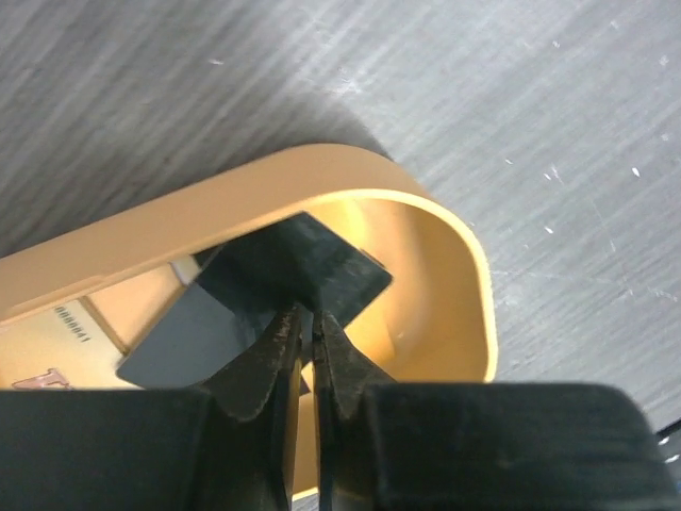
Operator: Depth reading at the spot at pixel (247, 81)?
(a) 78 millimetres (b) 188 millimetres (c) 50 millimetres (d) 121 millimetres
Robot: (d) 121 millimetres
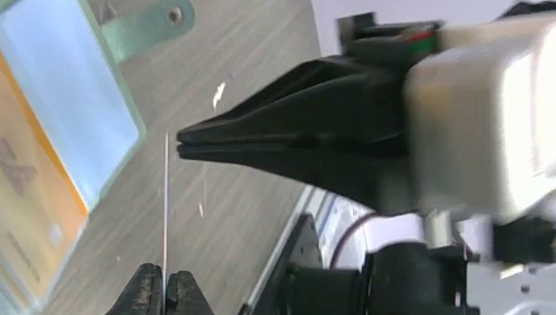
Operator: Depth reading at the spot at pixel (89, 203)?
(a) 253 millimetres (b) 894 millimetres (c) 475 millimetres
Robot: (a) 253 millimetres
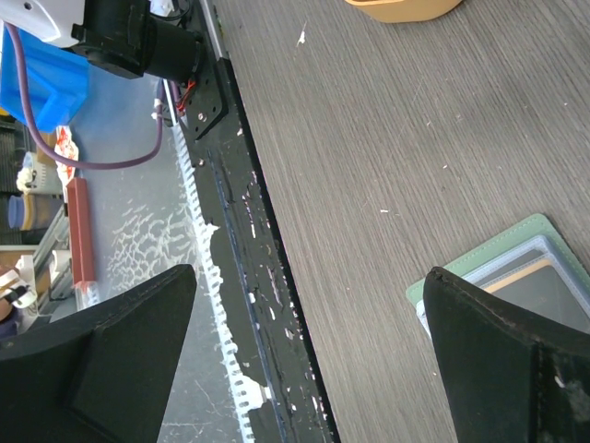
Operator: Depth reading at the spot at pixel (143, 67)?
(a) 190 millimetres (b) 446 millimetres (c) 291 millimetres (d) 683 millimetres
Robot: (b) 446 millimetres
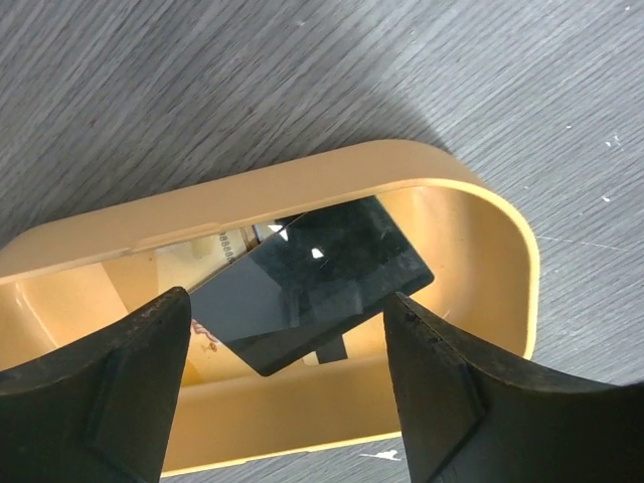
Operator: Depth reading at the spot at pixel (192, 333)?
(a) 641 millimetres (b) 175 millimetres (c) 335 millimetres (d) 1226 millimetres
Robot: (b) 175 millimetres
